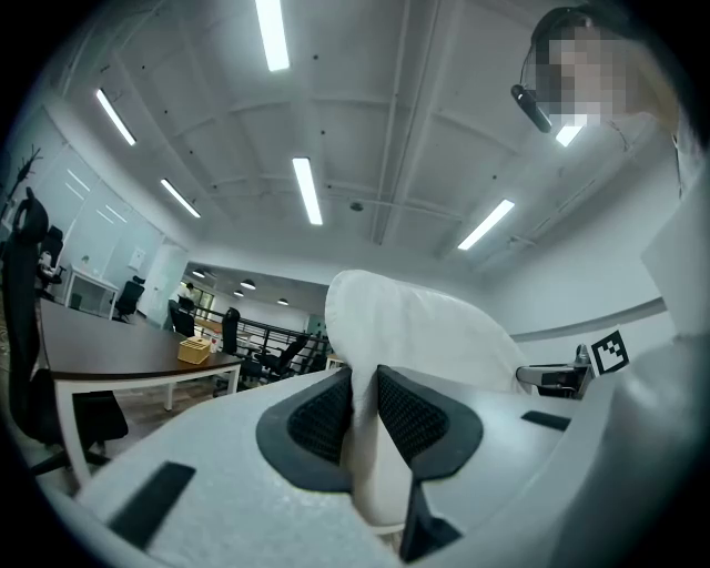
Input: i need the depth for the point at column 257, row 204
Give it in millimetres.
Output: About 3469 mm from the camera.
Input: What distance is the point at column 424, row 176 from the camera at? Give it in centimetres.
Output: Somewhere near 220.7 cm.
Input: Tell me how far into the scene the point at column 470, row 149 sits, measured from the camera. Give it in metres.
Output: The depth is 1.600 m.
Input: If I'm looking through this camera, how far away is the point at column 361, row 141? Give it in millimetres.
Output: Maybe 1959 mm.
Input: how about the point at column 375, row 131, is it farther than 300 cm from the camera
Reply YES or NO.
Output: NO
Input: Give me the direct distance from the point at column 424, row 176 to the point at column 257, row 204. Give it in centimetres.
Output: That's roughly 367.3 cm.
